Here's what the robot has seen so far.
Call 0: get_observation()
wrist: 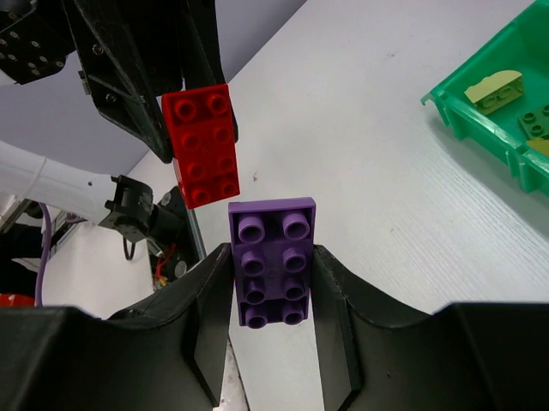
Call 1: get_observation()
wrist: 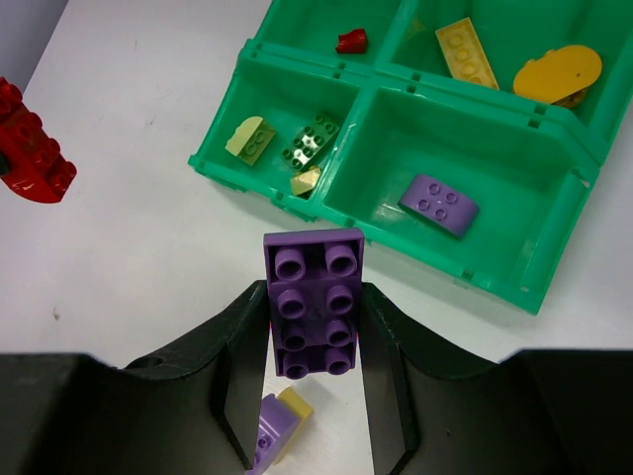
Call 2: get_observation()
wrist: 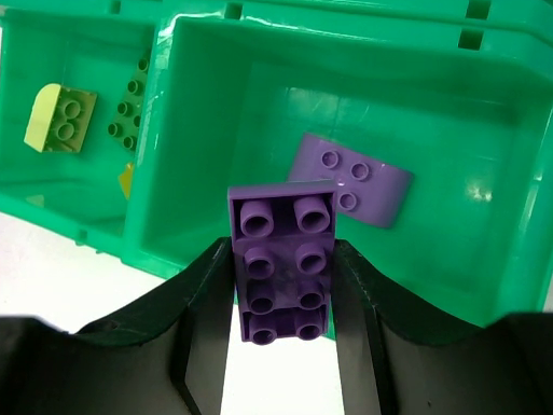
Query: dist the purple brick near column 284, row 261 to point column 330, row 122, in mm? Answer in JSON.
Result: {"answer_mm": 123}
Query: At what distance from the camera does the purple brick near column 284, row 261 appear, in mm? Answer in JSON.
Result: {"answer_mm": 131}
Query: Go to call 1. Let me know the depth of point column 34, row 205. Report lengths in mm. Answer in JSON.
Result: {"answer_mm": 552}
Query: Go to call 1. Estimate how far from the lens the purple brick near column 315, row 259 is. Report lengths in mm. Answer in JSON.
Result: {"answer_mm": 129}
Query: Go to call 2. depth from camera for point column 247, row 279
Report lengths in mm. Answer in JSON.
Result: {"answer_mm": 135}
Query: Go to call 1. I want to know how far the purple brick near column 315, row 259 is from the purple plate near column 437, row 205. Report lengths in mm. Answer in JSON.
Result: {"answer_mm": 224}
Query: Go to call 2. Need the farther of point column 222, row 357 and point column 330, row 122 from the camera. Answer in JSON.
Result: {"answer": "point column 330, row 122"}
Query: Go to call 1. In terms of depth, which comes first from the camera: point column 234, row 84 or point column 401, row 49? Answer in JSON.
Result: {"answer": "point column 401, row 49"}
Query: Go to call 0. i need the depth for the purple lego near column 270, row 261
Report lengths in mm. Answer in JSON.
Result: {"answer_mm": 132}
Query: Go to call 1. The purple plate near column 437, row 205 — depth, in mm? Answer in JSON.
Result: {"answer_mm": 325}
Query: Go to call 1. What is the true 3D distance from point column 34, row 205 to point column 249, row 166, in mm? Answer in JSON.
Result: {"answer_mm": 355}
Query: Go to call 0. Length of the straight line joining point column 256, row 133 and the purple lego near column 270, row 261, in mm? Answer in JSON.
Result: {"answer_mm": 495}
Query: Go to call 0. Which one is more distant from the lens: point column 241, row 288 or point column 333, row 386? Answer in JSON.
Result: {"answer": "point column 241, row 288"}
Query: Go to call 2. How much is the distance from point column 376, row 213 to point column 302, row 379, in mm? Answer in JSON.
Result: {"answer_mm": 115}
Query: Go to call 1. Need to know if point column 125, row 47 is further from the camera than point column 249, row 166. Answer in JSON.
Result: {"answer": true}
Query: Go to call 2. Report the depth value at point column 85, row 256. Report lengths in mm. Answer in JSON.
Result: {"answer_mm": 320}
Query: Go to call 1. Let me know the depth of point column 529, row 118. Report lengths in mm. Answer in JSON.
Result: {"answer_mm": 260}
